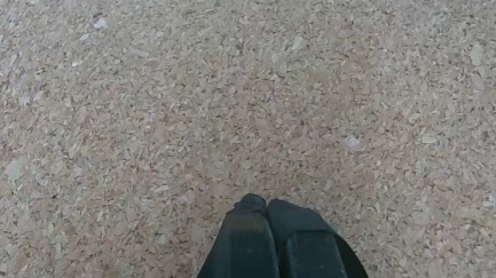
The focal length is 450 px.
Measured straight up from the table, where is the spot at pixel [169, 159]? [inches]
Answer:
0.0 inches
